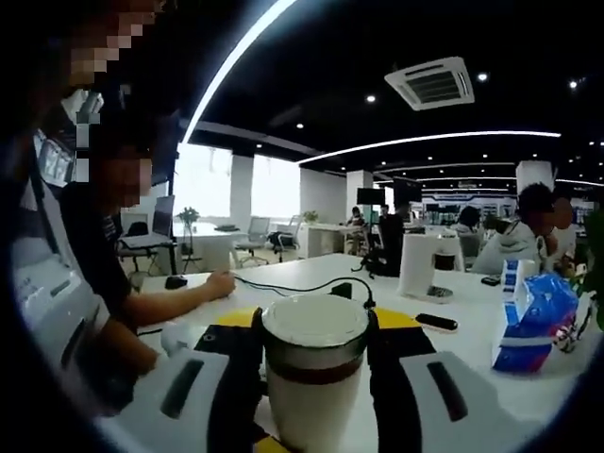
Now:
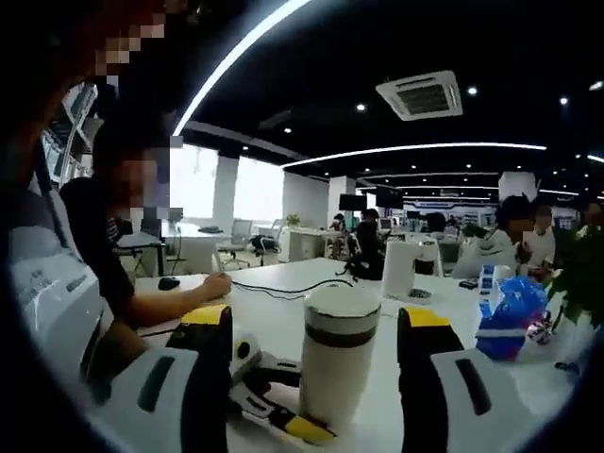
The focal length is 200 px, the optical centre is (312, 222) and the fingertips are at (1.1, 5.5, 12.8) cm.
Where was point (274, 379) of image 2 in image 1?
[265, 392]
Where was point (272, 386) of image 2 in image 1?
[262, 399]
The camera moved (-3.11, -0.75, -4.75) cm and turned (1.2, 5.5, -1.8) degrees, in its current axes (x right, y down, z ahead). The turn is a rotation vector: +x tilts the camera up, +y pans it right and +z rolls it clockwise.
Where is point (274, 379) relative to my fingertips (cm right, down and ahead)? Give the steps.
Same point in image 1: (265, 392)
Lens distortion: too large to triangulate
Depth ≈ 20.4 cm
Right of the camera ≈ -5.2 cm
Down from the camera ≈ 21.5 cm
Offset = (right, down, depth) - fingertips = (-5.2, 21.5, 20.4) - (1.1, 5.5, 12.8) = (-6.3, 16.0, 7.6) cm
Between the fingers? no
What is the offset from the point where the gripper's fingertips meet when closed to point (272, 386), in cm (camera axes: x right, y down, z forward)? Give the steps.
Same point in image 1: (262, 399)
Lens distortion: too large to triangulate
Depth ≈ 23.8 cm
Right of the camera ≈ -6.6 cm
Down from the camera ≈ 26.9 cm
Offset = (right, down, depth) - fingertips = (-6.6, 26.9, 23.8) - (1.1, 5.5, 12.8) = (-7.7, 21.4, 11.0) cm
Between the fingers? no
